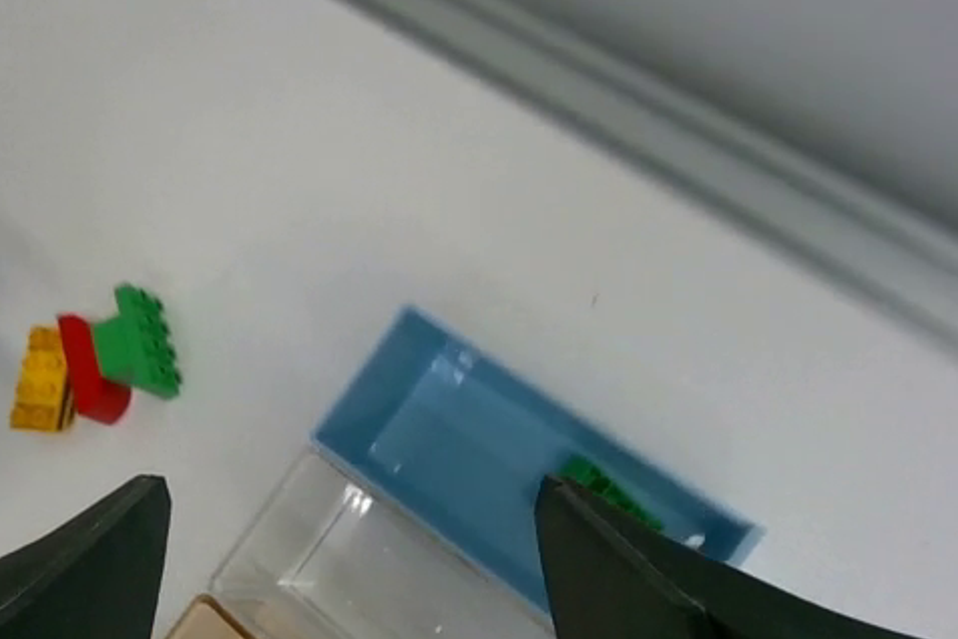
Which direction, right or left, gets the blue container located at <434, 427> over to the yellow lego located at <45, 402>?
left

Is 100 millimeters of forward travel too little to carry the fingertips to the point where they line up with the yellow lego located at <45, 402>?
yes

